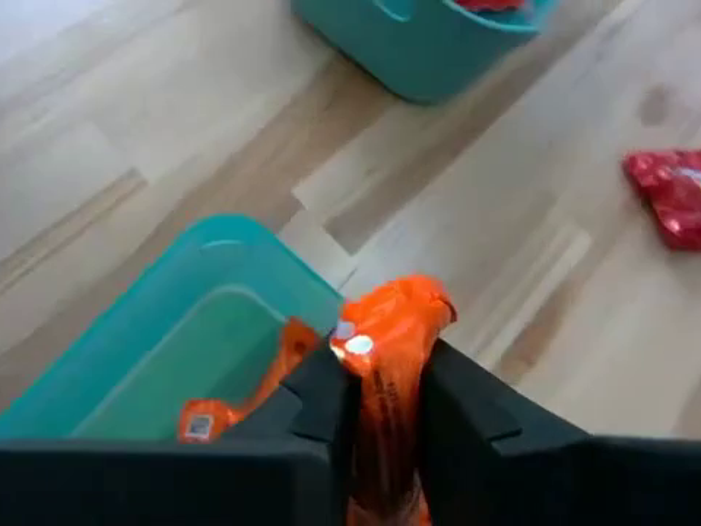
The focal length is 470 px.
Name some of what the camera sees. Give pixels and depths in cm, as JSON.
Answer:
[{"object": "orange candy packet", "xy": [397, 313], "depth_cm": 8.7}]

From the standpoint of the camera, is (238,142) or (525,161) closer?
(238,142)

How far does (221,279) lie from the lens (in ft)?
0.69

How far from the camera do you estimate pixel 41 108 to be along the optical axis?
0.687ft

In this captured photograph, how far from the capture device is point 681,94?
323mm

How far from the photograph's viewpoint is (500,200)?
26.3cm

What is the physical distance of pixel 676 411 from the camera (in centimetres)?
26.0

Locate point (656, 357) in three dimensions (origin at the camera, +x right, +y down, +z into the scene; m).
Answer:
(0.170, 0.053, 0.265)

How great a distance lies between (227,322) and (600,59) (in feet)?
0.95

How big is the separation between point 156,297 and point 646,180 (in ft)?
0.90

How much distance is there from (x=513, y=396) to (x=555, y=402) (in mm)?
195

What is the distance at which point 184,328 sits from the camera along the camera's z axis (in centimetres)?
20.3

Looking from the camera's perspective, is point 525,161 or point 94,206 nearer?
point 94,206

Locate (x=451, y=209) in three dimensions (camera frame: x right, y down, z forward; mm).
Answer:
(54, -28, 253)

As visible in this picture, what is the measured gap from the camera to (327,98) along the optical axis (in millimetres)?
250

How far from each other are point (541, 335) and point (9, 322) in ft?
0.81

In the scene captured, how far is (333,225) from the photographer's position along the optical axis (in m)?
0.23

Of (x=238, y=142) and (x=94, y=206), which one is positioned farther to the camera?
(x=238, y=142)
